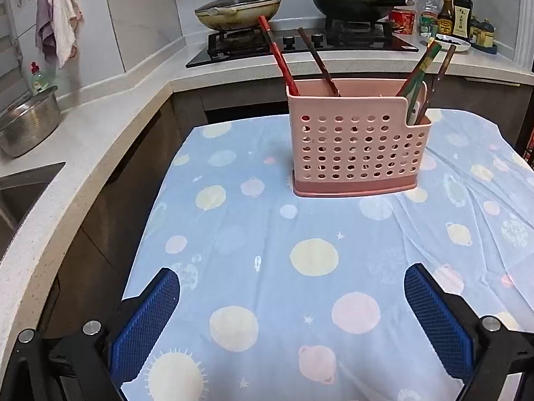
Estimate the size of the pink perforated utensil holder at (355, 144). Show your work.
True size ~ 15.8 cm
Opposite edges: (358, 78), (362, 195)
Size in the image = sqrt((362 - 358)**2 + (195 - 78)**2) = 117 px
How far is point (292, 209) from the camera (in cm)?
36.4
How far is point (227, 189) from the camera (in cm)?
40.2
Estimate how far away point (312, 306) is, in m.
0.260
